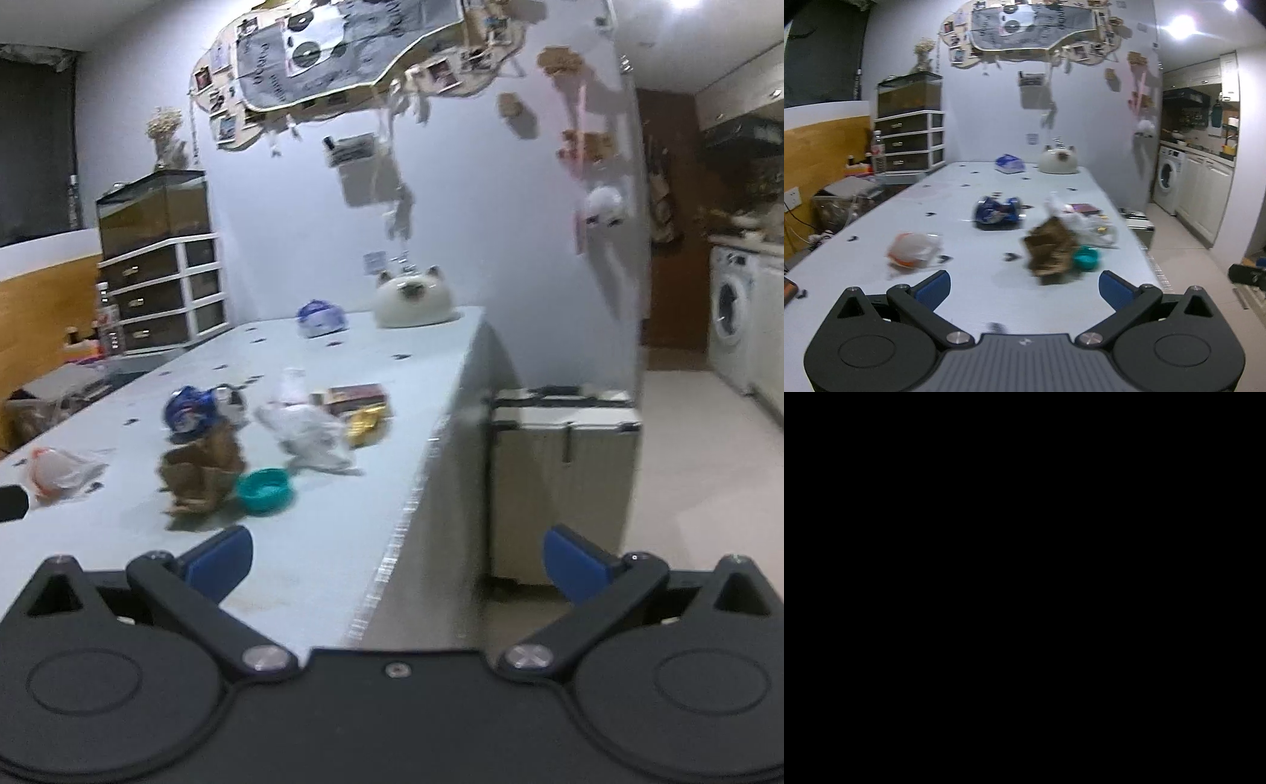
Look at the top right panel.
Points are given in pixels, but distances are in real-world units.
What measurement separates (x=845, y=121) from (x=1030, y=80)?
1.027m

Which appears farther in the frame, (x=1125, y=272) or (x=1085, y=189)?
(x=1085, y=189)

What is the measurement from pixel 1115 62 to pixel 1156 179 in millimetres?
2463

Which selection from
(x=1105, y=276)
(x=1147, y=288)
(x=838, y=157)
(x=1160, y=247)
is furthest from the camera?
(x=1160, y=247)

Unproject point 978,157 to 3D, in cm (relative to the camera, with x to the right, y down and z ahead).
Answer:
(-24.3, -33.0, 113.9)

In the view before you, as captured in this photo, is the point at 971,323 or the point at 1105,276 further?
the point at 971,323

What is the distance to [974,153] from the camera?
113.3 centimetres

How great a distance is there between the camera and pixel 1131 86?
2.940 ft

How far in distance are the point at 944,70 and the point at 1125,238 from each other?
116.4 centimetres

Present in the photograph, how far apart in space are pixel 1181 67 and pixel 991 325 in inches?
129.87

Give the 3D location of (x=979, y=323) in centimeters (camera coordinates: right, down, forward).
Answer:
(-5.4, 12.4, 24.6)

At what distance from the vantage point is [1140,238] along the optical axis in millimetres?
983

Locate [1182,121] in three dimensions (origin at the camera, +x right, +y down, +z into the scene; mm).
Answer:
(2367, -1470, 2522)

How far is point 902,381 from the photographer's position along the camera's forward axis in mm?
39

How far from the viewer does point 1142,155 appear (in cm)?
103.9

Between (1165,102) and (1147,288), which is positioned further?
(1165,102)

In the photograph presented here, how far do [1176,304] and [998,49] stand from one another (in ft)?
3.931

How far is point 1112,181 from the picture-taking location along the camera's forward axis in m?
1.117

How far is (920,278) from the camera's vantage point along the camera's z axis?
0.316 metres

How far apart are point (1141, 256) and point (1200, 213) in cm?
216.5

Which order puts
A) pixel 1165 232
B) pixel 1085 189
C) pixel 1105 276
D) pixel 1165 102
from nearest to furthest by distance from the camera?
pixel 1105 276 → pixel 1085 189 → pixel 1165 232 → pixel 1165 102

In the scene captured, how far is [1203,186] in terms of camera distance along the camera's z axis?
5.759 feet

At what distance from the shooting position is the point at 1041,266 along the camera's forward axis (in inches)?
13.18
